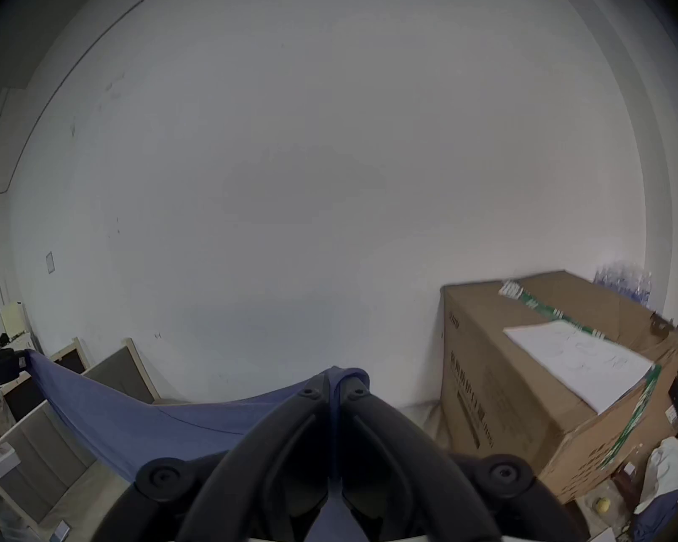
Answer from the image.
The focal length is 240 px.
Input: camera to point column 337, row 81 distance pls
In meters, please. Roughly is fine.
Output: 0.63 m
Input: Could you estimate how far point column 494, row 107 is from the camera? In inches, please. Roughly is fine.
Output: 23 in
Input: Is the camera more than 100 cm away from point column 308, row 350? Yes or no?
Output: No
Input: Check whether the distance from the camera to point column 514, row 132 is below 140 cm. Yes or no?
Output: Yes
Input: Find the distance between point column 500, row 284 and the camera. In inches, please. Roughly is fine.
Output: 27 in
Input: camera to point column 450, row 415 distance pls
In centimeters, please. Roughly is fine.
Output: 67 cm
